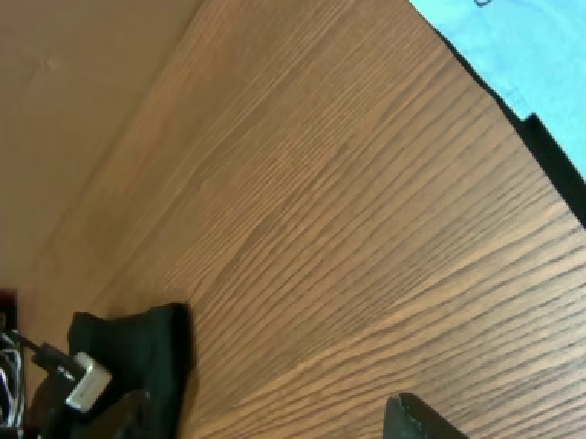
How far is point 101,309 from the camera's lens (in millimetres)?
600

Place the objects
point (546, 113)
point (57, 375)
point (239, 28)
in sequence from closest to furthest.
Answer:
point (546, 113) < point (57, 375) < point (239, 28)

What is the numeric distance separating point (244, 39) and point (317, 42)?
95mm

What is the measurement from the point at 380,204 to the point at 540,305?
0.12 m

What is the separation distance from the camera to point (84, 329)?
555 millimetres

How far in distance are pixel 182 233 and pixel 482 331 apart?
0.31 m

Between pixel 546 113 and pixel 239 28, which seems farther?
pixel 239 28

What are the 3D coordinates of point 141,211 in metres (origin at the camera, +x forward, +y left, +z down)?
(0.558, 0.173, -0.008)

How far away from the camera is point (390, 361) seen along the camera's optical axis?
0.32 m

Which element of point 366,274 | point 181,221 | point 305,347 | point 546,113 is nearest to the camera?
point 546,113

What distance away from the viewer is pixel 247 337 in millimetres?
413

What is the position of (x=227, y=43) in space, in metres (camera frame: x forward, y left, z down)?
(0.475, 0.063, -0.167)

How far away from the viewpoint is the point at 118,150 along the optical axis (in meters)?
0.61

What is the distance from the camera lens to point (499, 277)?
0.28 metres

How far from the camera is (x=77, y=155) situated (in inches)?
24.44

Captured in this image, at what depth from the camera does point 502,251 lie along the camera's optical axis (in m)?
0.28

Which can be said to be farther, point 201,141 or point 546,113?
point 201,141

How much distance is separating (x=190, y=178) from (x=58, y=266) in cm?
34.3

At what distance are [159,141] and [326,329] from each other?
30.3cm

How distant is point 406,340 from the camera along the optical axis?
12.29 inches

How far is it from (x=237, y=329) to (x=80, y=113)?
328 mm

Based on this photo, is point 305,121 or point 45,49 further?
point 45,49

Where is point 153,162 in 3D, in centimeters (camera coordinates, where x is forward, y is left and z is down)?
(55.0, 15.6, -6.3)
